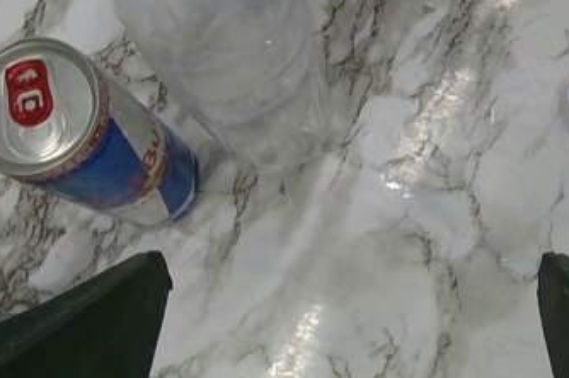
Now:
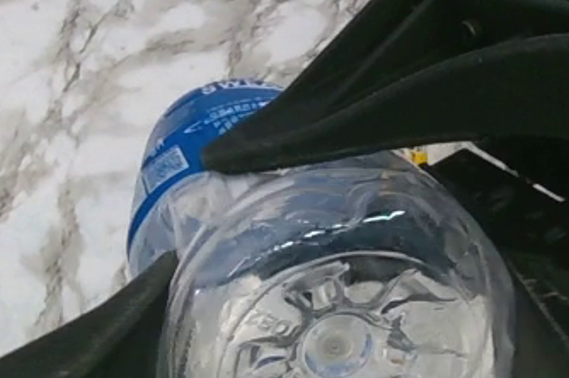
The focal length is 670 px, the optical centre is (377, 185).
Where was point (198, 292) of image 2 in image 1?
moved
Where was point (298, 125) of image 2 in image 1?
moved
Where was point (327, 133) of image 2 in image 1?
moved
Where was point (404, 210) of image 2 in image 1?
moved
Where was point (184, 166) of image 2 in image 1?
moved
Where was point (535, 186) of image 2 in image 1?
out of view
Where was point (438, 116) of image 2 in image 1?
moved
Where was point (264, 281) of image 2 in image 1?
moved
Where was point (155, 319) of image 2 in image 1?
on the gripper
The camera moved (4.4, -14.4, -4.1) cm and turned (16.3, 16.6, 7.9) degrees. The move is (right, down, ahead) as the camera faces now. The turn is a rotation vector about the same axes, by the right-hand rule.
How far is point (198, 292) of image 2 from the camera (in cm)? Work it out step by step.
Same point in image 1: it moved, so can't triangulate
Depth by eye: about 12.5 cm
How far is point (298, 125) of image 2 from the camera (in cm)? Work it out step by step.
Same point in image 1: it moved, so can't triangulate
Depth by eye: about 16.5 cm
